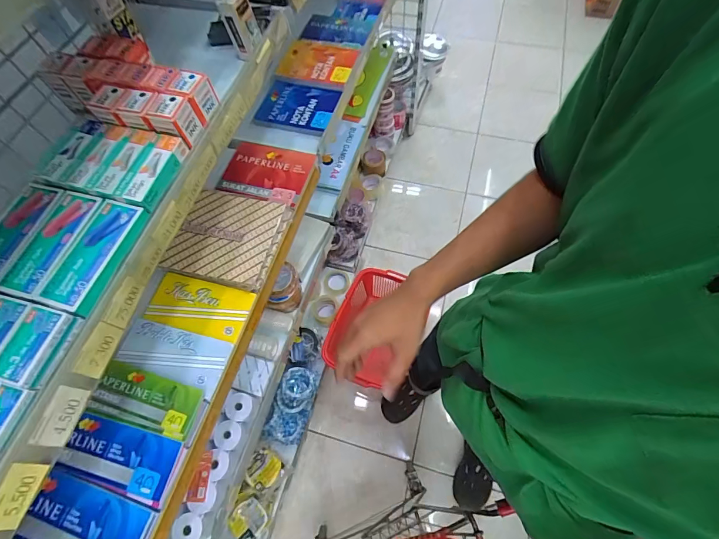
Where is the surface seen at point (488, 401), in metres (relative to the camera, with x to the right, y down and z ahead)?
(0.155, 0.159, 0.437)

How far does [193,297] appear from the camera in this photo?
0.739 metres

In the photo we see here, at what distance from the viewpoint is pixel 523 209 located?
44.1 cm

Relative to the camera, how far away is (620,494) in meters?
0.293

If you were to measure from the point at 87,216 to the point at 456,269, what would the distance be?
431mm

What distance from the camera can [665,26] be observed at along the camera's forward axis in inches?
8.49

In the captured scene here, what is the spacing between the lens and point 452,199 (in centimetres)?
170.2

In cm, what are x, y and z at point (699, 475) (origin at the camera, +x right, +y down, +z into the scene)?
(20.3, 12.3, 21.6)

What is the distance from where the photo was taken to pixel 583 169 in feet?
1.064

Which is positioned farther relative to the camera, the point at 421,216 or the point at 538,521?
the point at 421,216

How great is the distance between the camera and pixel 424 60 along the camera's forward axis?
174.4cm

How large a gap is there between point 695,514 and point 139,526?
68.8 cm

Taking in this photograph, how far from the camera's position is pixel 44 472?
32.9 centimetres

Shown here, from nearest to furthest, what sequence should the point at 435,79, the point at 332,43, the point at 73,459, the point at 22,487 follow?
1. the point at 22,487
2. the point at 73,459
3. the point at 332,43
4. the point at 435,79

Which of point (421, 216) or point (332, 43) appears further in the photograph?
point (421, 216)

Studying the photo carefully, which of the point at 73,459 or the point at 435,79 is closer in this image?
the point at 73,459

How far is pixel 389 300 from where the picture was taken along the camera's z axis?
477 millimetres

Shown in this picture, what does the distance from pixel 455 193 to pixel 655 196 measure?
5.082 feet

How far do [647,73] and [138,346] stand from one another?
0.805m

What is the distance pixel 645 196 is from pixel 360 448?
1250mm

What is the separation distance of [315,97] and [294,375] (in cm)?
83.1

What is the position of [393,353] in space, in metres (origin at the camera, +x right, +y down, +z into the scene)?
(0.043, 0.108, 0.462)

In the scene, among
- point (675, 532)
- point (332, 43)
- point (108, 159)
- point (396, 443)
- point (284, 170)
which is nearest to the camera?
point (675, 532)
